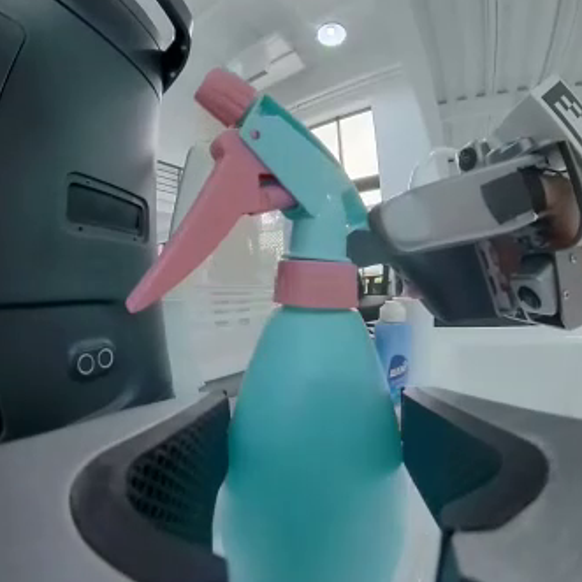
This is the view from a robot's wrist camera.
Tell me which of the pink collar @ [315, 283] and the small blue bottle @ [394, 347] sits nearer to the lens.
The pink collar.
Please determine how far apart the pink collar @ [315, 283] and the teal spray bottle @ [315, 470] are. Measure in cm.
5.6 cm.
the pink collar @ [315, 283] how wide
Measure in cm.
1.5 cm.
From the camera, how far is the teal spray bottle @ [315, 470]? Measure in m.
0.064 m.
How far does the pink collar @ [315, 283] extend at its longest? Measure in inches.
1.0 in.
